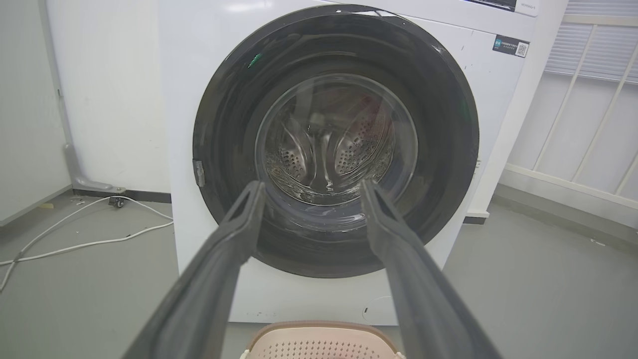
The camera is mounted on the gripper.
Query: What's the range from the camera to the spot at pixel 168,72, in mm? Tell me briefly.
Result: The spot at pixel 168,72 lies at roughly 372 mm from the camera.
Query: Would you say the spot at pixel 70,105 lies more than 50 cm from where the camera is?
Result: yes
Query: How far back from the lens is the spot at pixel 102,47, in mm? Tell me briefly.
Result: The distance between the lens and the spot at pixel 102,47 is 845 mm.
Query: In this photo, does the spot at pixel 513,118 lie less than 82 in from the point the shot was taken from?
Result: yes
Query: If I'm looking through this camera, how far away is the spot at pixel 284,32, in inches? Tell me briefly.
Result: From the viewpoint of this photo, the spot at pixel 284,32 is 13.3 in away.
